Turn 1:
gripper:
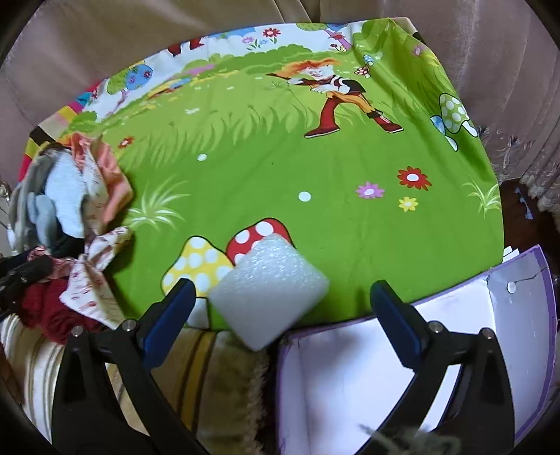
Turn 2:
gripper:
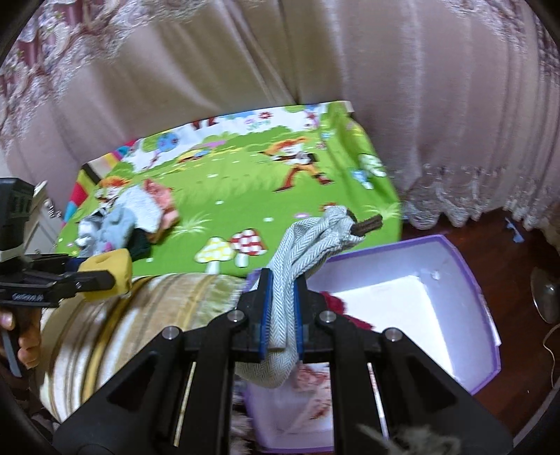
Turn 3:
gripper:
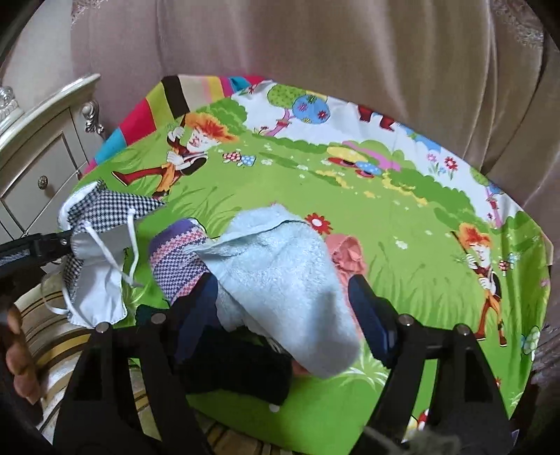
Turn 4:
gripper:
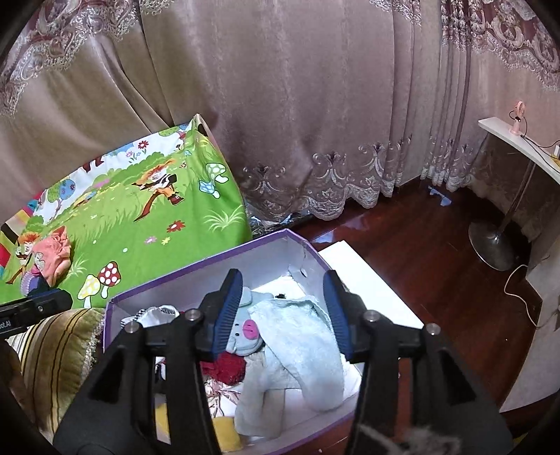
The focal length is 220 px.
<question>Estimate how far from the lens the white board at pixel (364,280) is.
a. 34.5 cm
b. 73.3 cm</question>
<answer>a.</answer>
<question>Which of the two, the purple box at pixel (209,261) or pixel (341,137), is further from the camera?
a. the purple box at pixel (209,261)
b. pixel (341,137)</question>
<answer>b.</answer>
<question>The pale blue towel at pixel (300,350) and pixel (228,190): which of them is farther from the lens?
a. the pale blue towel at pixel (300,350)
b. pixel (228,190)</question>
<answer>b.</answer>
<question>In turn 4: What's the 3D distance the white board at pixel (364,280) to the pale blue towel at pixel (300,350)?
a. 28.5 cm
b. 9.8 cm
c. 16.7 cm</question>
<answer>c.</answer>
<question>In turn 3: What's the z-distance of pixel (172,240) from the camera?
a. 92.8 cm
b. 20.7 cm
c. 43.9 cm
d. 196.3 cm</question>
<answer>b.</answer>
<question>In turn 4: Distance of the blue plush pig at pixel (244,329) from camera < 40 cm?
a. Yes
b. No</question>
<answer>a.</answer>
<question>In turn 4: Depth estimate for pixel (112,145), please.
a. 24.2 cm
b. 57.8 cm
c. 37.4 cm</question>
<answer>b.</answer>
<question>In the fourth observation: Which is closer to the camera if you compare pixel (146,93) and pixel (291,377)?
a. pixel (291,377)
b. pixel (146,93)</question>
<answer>a.</answer>
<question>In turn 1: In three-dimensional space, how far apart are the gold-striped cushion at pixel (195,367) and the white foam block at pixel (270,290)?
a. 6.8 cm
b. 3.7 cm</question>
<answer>a.</answer>
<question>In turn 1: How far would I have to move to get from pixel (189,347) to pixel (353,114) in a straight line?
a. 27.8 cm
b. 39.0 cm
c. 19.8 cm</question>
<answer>a.</answer>
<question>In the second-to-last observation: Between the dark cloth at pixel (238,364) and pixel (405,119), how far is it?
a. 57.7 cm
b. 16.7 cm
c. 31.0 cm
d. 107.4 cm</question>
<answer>a.</answer>
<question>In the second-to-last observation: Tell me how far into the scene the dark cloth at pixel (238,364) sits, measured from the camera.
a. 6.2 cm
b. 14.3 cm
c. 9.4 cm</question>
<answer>b.</answer>
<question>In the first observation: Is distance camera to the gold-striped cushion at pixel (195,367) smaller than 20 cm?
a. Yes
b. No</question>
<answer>a.</answer>
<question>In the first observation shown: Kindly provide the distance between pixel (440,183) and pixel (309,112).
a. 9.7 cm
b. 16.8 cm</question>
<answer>b.</answer>
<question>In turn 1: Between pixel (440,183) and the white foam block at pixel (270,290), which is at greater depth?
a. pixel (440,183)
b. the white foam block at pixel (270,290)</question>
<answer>a.</answer>
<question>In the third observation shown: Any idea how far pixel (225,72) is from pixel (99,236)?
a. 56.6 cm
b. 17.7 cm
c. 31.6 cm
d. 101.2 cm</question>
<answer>a.</answer>
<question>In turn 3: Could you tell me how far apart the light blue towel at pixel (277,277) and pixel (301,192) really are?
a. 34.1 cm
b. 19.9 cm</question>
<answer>b.</answer>
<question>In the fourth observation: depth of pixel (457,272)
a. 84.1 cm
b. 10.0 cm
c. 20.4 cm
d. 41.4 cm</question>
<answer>a.</answer>
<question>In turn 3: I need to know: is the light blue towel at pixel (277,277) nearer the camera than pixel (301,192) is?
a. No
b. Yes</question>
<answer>b.</answer>
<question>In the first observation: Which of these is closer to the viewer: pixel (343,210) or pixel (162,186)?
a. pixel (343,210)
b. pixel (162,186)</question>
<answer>a.</answer>
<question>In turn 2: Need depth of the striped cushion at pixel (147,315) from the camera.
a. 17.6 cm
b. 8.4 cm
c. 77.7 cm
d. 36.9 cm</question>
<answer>a.</answer>
